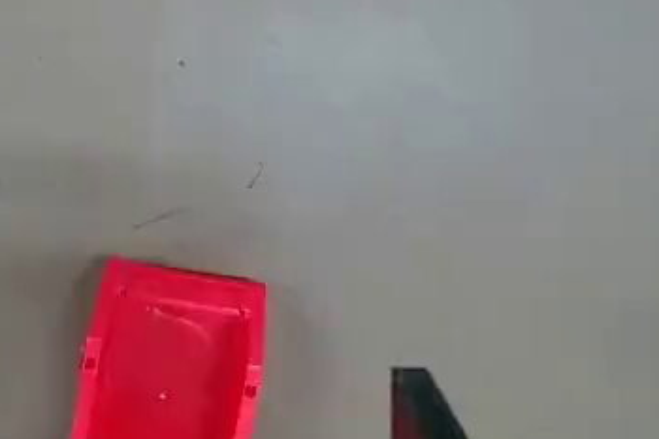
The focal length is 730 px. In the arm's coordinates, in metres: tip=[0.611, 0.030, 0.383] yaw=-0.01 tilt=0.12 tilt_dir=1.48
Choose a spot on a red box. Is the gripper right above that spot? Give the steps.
Red box: at (160, 411)
Going straight down, the gripper lands at: (210, 196)
Offset right in the image ≈ -0.037 m
Offset up in the image ≈ -0.156 m
Image right, in the arm's axes = (cos(yaw), sin(yaw)) = (cos(-0.01), sin(-0.01)) = (1.000, -0.010)
Image up, in the arm's axes = (-sin(yaw), cos(yaw)) = (0.010, 1.000)
Move = offset right × image right + offset up × image up = -0.037 × (1.000, -0.010) + (-0.156) × (0.010, 1.000) = (-0.039, -0.156) m
Goal = tip + move = (0.611, 0.030) + (-0.039, -0.156) = (0.572, -0.126) m
Distance to move = √((-0.039)² + (-0.156)²) = 0.161 m
Lined up (within 0.02 m)? 0.161 ≥ 0.02, so no
